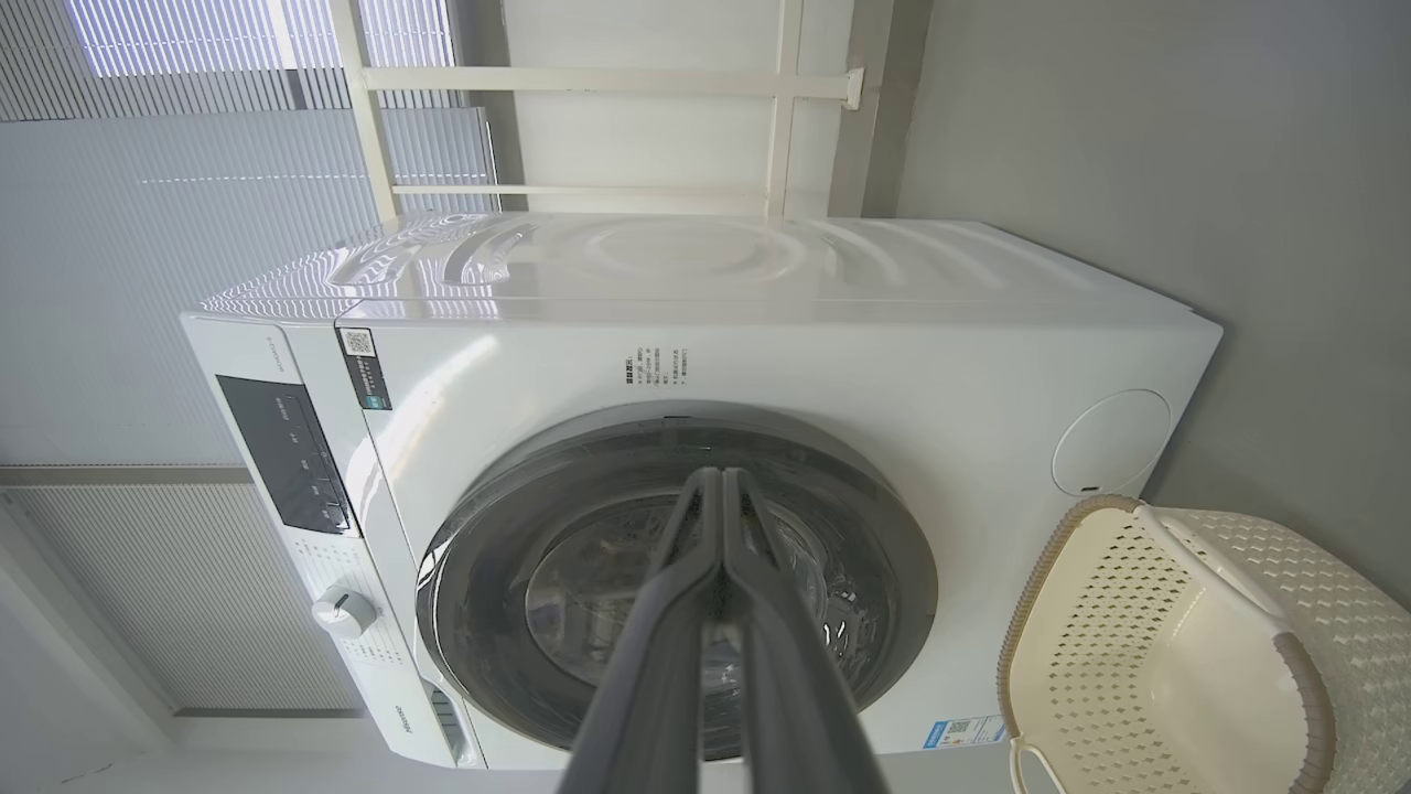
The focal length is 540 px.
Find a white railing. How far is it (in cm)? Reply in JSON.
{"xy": [781, 84], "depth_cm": 94.7}
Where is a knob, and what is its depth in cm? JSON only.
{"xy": [345, 613], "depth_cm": 48.0}
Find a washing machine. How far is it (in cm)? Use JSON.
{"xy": [487, 373], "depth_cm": 38.0}
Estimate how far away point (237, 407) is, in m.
0.393
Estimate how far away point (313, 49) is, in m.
0.906
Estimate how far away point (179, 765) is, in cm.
159.9
